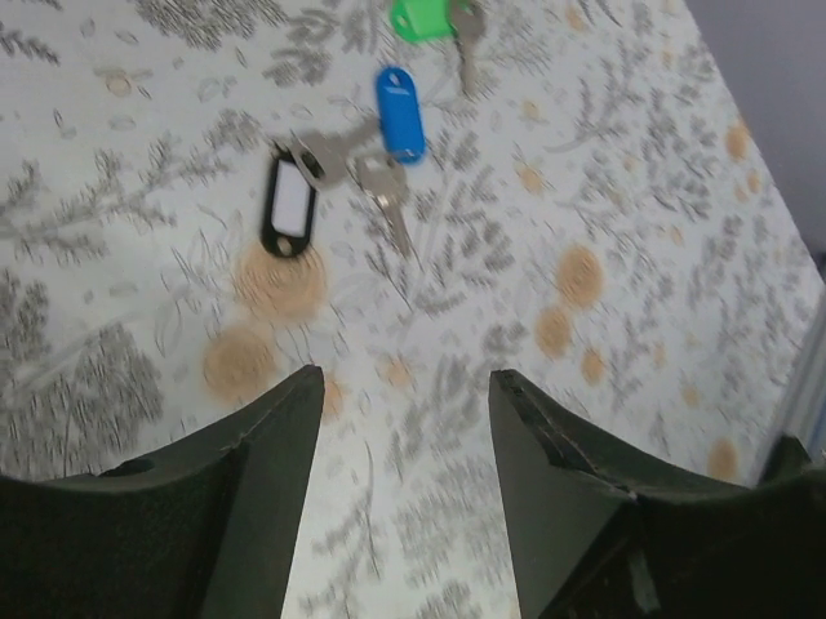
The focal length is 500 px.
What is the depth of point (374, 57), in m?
0.241
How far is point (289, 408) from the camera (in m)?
0.110
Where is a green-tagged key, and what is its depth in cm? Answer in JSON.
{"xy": [420, 19], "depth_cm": 25.4}
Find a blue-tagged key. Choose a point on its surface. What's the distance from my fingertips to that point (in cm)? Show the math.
Where the fingertips would meet: pixel (403, 379), depth ≈ 14.9 cm
Blue-tagged key: pixel (400, 115), depth ≈ 24.1 cm
Forward = object depth - fingertip depth = 24.1 - 14.9 = 9.2 cm
Right of the fingertips ≈ -0.4 cm
Down from the fingertips ≈ -11.5 cm
Distance = √(forward² + right² + down²) = √(9.2² + (-0.4)² + (-11.5)²) = 14.7 cm
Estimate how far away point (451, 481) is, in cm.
25.4
